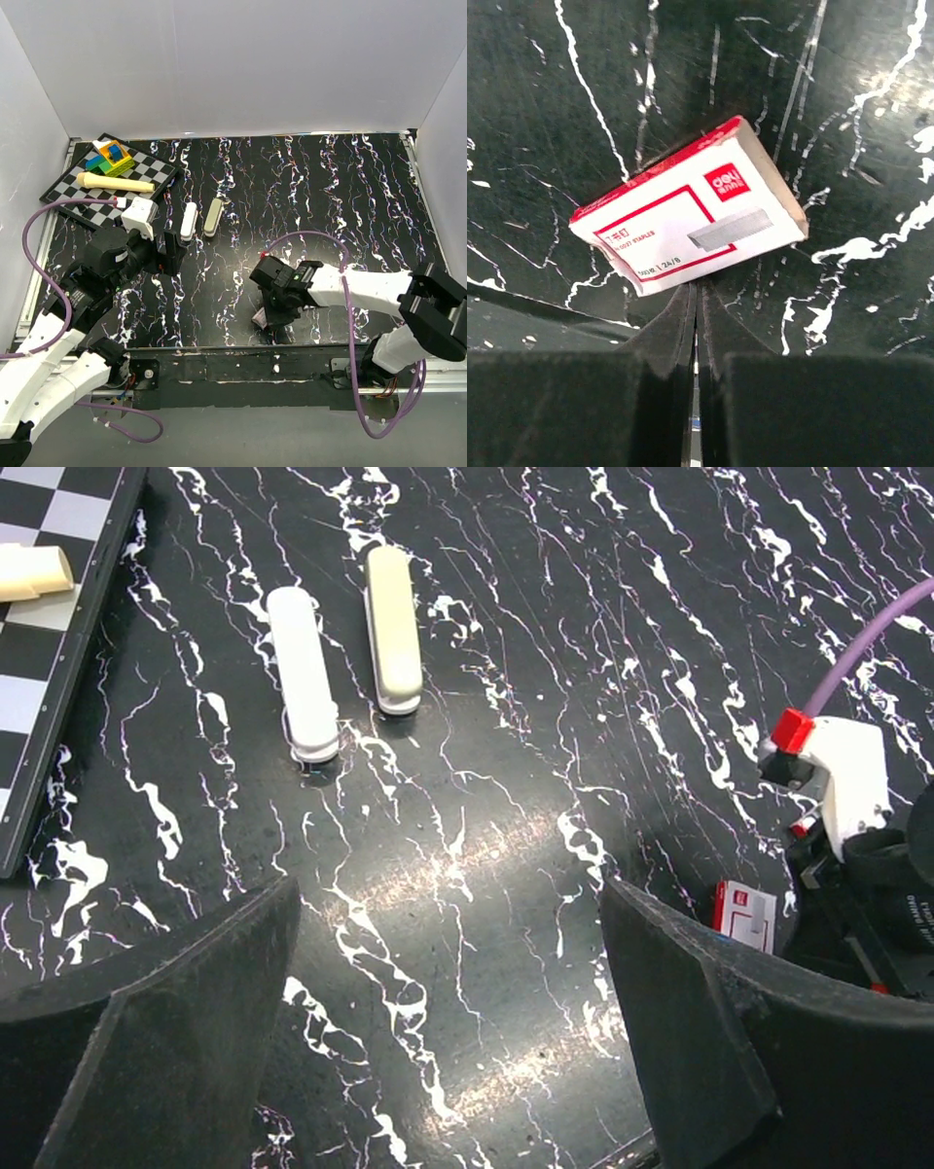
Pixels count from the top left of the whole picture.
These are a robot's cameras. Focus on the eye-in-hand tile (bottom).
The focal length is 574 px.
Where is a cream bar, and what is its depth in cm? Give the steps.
Position in the image: (391, 646)
Edges: (382, 544), (403, 715)
Span in the image = √((403 − 382)² + (715 − 544)²) = 172 px
Actual span ≈ 11.3 cm
Depth = focal length × actual span / span in the image = 574 × 11.3 / 172 = 37.7 cm
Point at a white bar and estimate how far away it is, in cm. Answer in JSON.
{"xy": [303, 672], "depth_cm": 35.1}
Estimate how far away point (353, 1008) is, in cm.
34.3
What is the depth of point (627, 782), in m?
0.417
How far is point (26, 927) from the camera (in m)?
0.327
